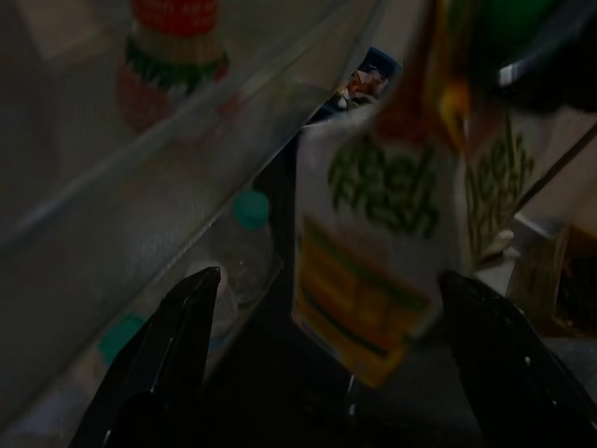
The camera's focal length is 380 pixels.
Q1. distance from camera to pixel (x=519, y=356)? A rough figure will do. Answer in a sentence.
A1. From the lens, pixel (x=519, y=356) is about 3 in away.

Q2. Camera-to-pixel (x=161, y=379) range? A rough figure will do. Answer in a sentence.
A2. The camera sees pixel (x=161, y=379) at a depth of 3 in.

Q3. Along the viewing direction, how far away is pixel (x=157, y=346)? A rough figure will do. Answer in a sentence.
A3. The distance between the lens and pixel (x=157, y=346) is 3 in.

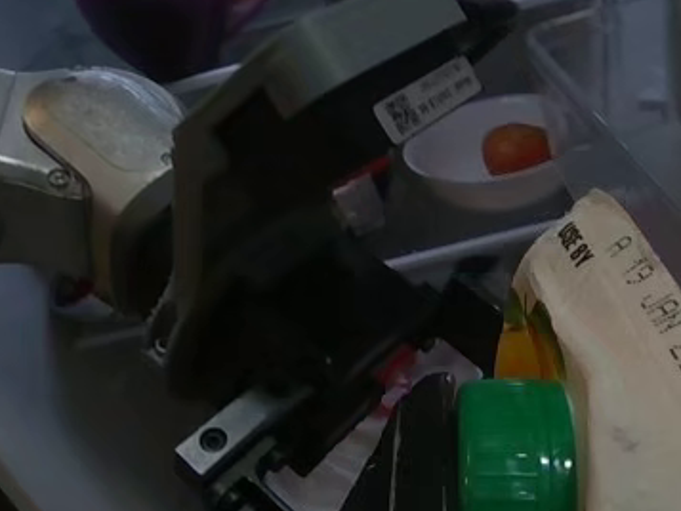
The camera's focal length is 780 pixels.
Q4. distance from camera to the green cap seen at (x=514, y=498)? A rough figure will do. Answer in a sentence.
A4. From the lens, the green cap seen at (x=514, y=498) is about 3 in away.

Q5. Camera-to-pixel (x=304, y=424) range? A rough figure will do. Answer in a sentence.
A5. The camera sees pixel (x=304, y=424) at a depth of 7 in.

Q6. Along the viewing direction, how far away is pixel (x=351, y=35)? A rough figure will do. Answer in a sentence.
A6. The distance between the lens and pixel (x=351, y=35) is 5 in.

